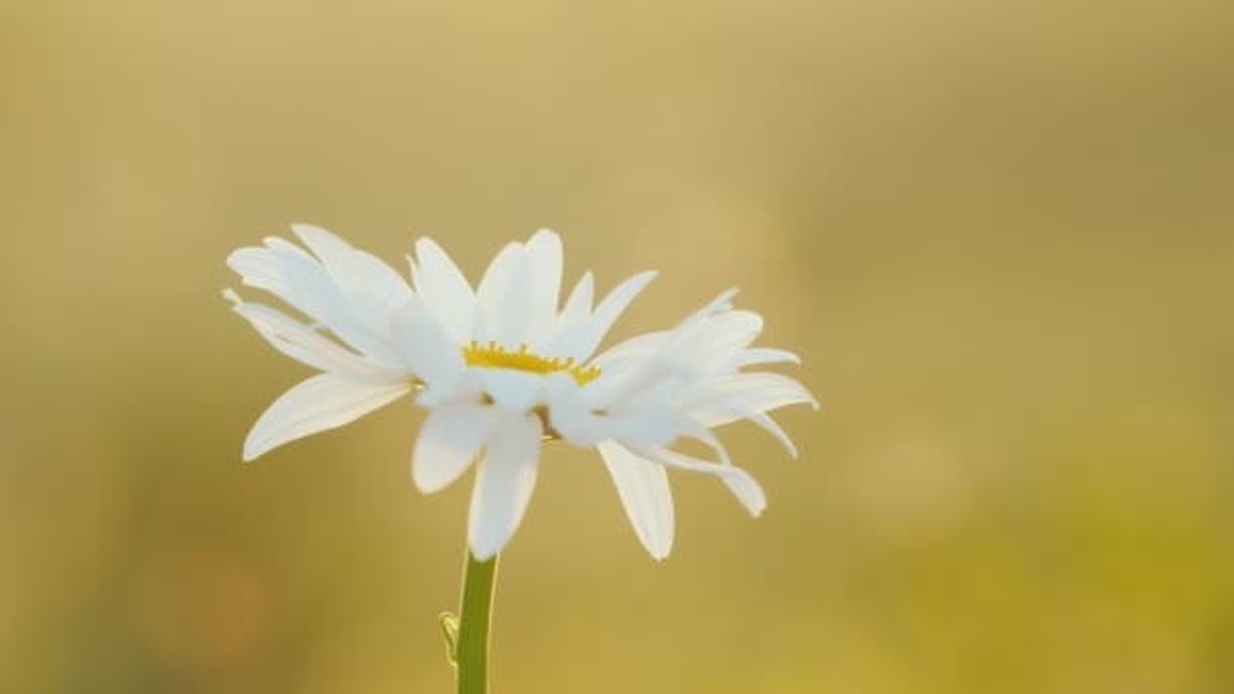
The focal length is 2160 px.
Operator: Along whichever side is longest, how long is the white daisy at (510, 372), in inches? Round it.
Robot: 2 inches
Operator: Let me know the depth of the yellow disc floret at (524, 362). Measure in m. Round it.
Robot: 0.20 meters
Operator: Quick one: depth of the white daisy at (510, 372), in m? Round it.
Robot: 0.17 meters
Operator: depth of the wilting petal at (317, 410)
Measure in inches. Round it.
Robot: 7 inches
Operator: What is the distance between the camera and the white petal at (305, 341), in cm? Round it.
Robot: 18 centimeters
